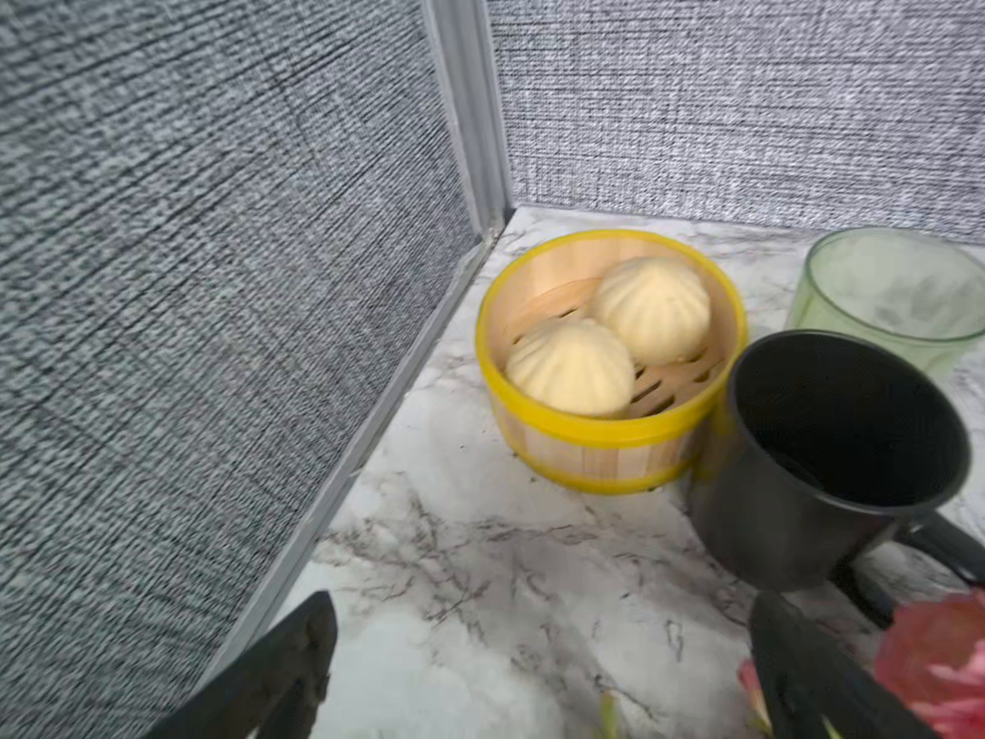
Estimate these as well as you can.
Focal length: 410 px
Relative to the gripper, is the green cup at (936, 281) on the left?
Nope.
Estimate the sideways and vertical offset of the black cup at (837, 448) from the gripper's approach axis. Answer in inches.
Move 5.7 inches to the right and 1.1 inches down.
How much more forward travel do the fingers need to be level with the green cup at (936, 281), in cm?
14.8 centimeters from the fingertips.
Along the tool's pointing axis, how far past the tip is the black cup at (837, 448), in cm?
Estimated 9.9 centimeters.
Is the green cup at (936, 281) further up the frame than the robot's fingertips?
Yep.
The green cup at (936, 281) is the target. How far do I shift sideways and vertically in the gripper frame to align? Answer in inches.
Aligning the claw with the green cup at (936, 281) in the gripper frame takes 8.1 inches to the right and 1.3 inches up.
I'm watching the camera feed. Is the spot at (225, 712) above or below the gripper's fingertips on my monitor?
The spot at (225, 712) appears below the gripper's fingertips in the image.
